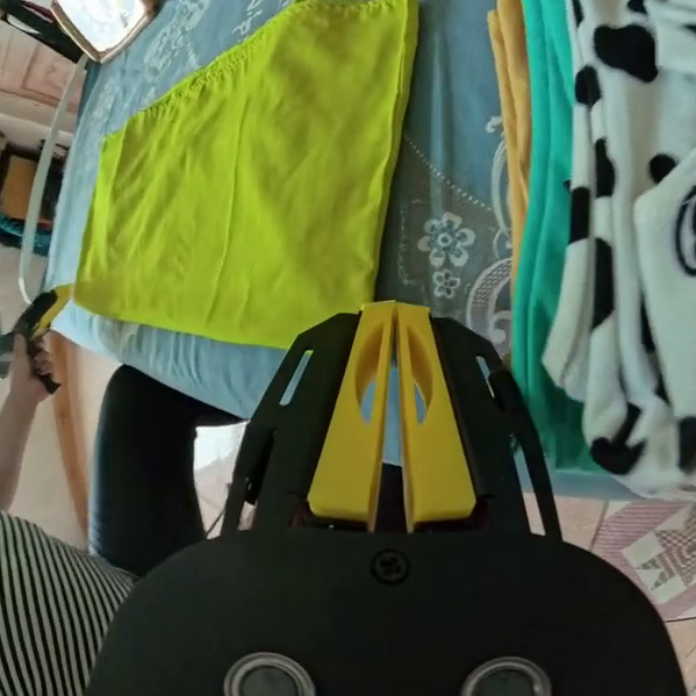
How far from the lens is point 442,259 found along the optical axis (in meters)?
0.230

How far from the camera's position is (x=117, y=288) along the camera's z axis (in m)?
0.472

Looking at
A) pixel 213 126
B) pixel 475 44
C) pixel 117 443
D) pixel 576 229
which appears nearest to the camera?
pixel 576 229

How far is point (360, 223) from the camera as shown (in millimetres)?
250

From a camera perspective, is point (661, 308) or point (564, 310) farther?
point (564, 310)

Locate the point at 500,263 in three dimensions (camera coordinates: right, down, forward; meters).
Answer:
(0.108, -0.060, 0.210)

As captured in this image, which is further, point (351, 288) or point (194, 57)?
point (194, 57)

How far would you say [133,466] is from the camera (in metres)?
0.465

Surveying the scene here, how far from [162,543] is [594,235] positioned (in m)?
0.625

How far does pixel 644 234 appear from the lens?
6.7cm

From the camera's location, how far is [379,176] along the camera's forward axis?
0.788ft

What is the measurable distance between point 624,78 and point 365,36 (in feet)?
0.928

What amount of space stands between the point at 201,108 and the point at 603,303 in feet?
1.778

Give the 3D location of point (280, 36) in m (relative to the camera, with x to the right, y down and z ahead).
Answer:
(-0.088, -0.331, 0.250)

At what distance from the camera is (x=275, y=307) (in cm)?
29.7

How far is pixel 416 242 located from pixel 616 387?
0.192 m

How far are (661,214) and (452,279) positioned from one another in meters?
0.167

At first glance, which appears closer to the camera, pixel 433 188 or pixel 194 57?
pixel 433 188

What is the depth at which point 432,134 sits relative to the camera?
0.734 ft

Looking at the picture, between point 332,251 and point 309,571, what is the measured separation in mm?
244

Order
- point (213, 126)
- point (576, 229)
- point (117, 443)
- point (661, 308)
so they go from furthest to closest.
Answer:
point (117, 443) → point (213, 126) → point (576, 229) → point (661, 308)

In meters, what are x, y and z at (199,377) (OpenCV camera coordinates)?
(-0.179, 0.037, 0.375)

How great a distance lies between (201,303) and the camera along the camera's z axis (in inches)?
13.91
